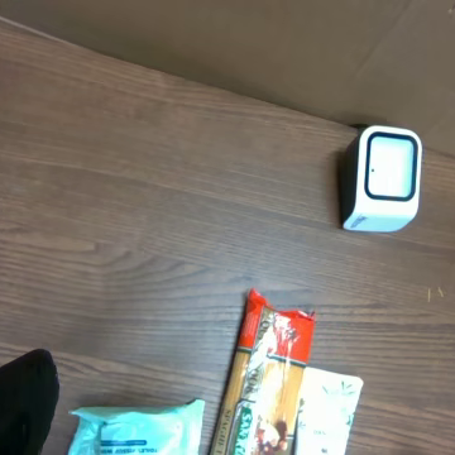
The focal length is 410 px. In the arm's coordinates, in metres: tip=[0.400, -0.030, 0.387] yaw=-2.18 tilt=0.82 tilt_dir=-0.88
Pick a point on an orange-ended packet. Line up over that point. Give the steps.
Orange-ended packet: at (255, 429)
Going straight down, the gripper lands at: (166, 367)
Error right in the image ≈ 0.095 m
Error up in the image ≈ -0.061 m
Image right, in the arm's axes = (cos(yaw), sin(yaw)) = (cos(-2.18), sin(-2.18)) = (-0.572, -0.820)
Image up, in the arm's axes = (-sin(yaw), cos(yaw)) = (0.820, -0.572)
Move = error right × image right + error up × image up = 0.095 × (-0.572, -0.820) + (-0.061) × (0.820, -0.572) = (-0.104, -0.043) m
New position = tip + move = (0.400, -0.030) + (-0.104, -0.043) = (0.296, -0.073) m
Distance to move = √((-0.104)² + (-0.043)²) = 0.113 m
Lined up before moving (within 0.02 m)? 0.113 ≥ 0.02, so no
